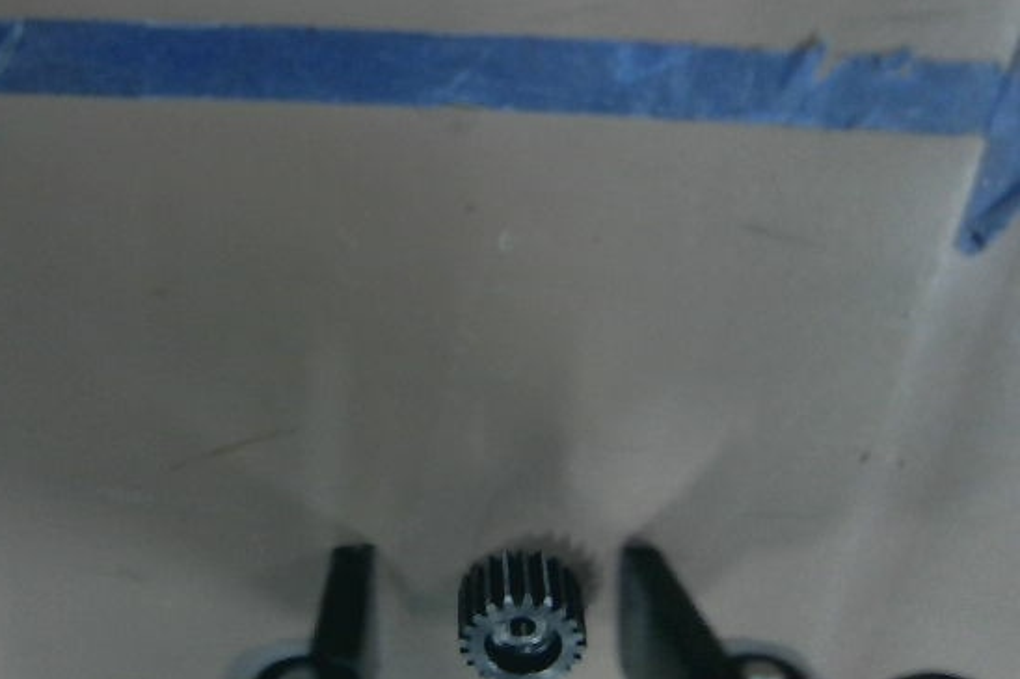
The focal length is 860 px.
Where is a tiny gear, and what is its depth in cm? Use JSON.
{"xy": [522, 616], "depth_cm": 14.6}
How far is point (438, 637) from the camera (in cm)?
16.0
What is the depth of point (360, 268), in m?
0.129
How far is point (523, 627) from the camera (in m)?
0.150
